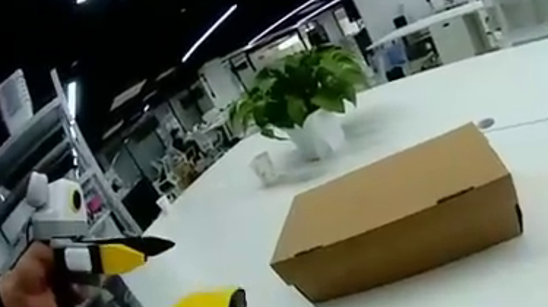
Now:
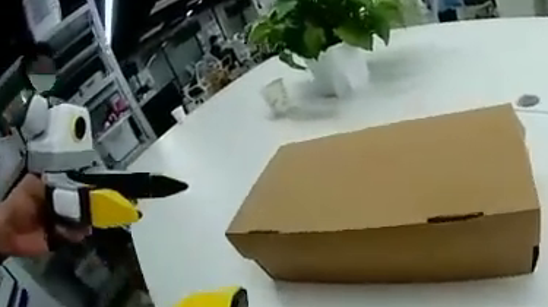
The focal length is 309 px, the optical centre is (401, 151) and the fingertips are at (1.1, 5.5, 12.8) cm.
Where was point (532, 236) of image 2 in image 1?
[512, 197]
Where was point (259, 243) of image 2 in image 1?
[298, 267]
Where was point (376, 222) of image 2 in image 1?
[397, 217]
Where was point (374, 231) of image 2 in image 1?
[396, 224]
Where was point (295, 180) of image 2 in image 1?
[316, 213]
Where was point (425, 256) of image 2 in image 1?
[435, 241]
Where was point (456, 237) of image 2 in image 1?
[457, 215]
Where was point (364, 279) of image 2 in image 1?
[390, 278]
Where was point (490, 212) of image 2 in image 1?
[478, 185]
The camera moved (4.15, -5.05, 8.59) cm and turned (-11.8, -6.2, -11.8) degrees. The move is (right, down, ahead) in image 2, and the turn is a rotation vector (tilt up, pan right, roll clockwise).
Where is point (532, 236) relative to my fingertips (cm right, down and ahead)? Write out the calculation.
Same point in image 1: (512, 197)
Lens distortion: noticeable, but triangulation still works here
Without the rotation = (512, 197) rotated by (11.8, 6.2, 11.8) degrees = (543, 160)
Shift in y = 160 − 236 = -76 px
Pixels from centre = 160 − 151 = 9 px
Depth = (focal length × move down − pixels from centre × move ahead) ÷ shift = (309 × (-5.05) − 9 × 8.59) ÷ (-76) = (-1560.45 − 77.31) ÷ (-76) = -1637.76 ÷ (-76) = 21.5 cm
Right of the camera ≈ 10.0 cm
Down from the camera ≈ 6.5 cm
Offset = (right, down, depth) − fingertips = (10.0, 6.5, 21.5) − (1.1, 5.5, 12.8) = (8.9, 1.0, 8.7) cm
Between the fingers? no
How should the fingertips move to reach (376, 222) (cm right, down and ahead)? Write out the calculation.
Same point in image 1: (397, 217)
Lens distortion: small
Without the rotation = (397, 217) rotated by (11.8, 6.2, 11.8) degrees = (423, 154)
Shift in y = 154 − 222 = -68 px
Pixels from centre = 154 − 151 = 3 px
Depth = (focal length × move down − pixels from centre × move ahead) ÷ shift = (309 × (-5.05) − 3 × 8.59) ÷ (-68) = (-1560.45 − 25.77) ÷ (-68) = -1586.22 ÷ (-68) = 23.3 cm
Right of the camera ≈ -2.0 cm
Down from the camera ≈ 5.5 cm
Offset = (right, down, depth) − fingertips = (-2.0, 5.5, 23.3) − (1.1, 5.5, 12.8) = (-3.1, 0.0, 10.5) cm
Between the fingers? no
